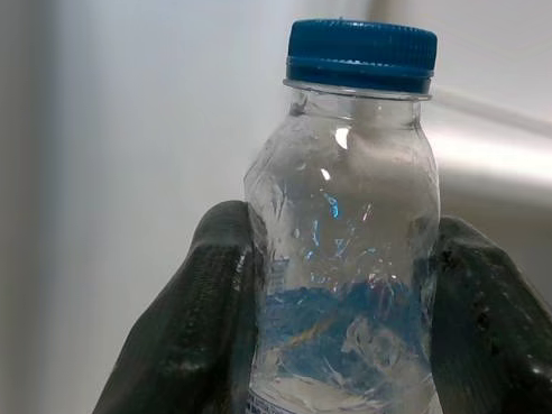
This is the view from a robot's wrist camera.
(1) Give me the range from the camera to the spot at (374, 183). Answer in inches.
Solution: ~3.3 in
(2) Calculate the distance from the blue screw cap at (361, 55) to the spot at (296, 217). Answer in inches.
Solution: ~1.3 in
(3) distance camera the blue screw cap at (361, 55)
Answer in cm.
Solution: ~7.4 cm
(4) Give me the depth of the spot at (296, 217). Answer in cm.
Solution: ~8.8 cm
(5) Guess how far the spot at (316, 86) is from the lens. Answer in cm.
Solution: ~8.2 cm
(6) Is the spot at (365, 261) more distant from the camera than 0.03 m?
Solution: Yes
